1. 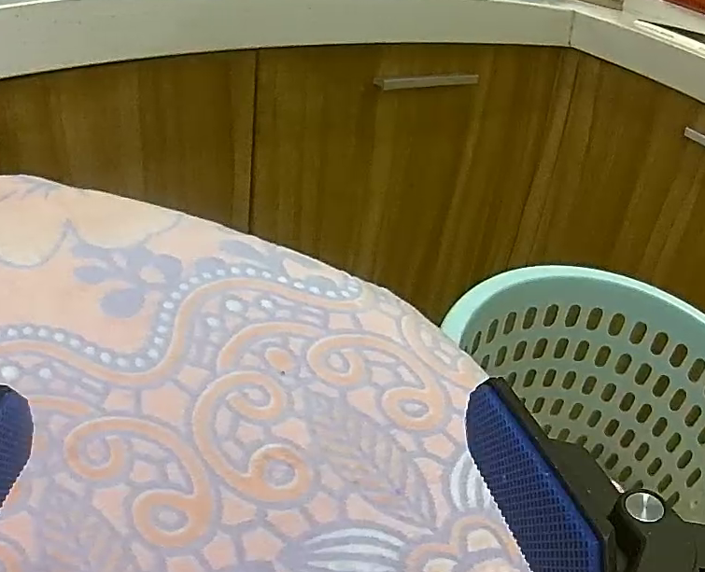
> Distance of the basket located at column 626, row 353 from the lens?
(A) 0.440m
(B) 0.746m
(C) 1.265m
A
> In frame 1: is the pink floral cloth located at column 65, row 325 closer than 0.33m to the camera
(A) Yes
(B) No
A
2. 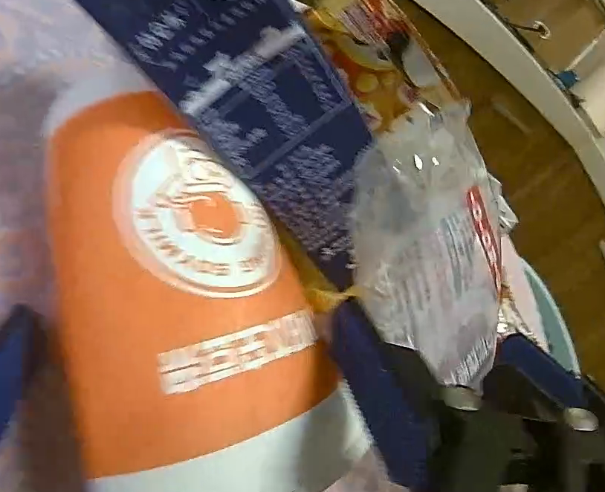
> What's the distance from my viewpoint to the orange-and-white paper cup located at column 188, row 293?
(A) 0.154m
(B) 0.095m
B
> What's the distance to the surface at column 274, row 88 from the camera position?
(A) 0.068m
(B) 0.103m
B
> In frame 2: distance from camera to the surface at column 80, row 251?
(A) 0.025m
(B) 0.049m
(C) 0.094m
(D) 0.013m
C
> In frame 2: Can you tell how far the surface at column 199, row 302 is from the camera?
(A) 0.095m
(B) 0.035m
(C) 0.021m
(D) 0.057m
A
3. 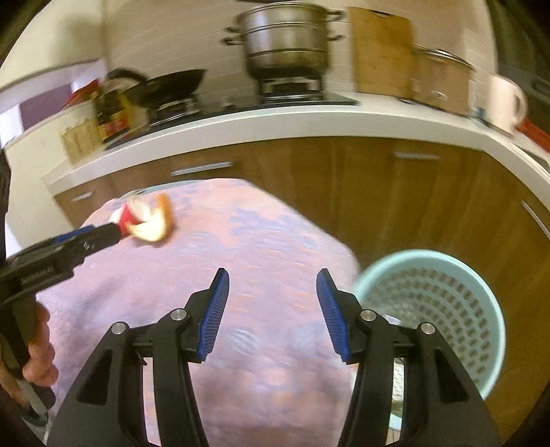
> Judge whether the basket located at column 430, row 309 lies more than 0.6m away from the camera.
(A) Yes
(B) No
B
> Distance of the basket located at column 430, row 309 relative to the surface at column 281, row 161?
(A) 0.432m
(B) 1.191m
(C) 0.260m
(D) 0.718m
A
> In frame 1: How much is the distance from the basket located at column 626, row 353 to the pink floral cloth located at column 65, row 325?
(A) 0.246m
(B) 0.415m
B
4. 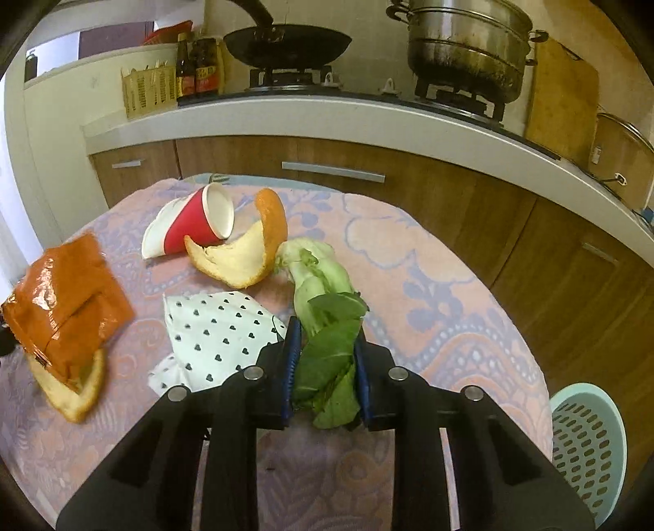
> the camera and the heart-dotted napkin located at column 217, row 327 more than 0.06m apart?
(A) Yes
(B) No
A
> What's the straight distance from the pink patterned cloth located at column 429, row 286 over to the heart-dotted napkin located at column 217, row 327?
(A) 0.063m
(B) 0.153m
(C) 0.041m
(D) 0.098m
B
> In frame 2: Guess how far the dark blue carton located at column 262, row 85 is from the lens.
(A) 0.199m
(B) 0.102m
B
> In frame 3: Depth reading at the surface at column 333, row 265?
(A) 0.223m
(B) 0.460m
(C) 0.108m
A
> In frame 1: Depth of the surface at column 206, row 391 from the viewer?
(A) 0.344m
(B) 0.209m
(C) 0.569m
B
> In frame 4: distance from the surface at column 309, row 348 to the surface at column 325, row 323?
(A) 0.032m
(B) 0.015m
B
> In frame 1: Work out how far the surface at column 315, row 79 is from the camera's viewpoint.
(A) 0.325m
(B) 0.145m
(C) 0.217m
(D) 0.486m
D
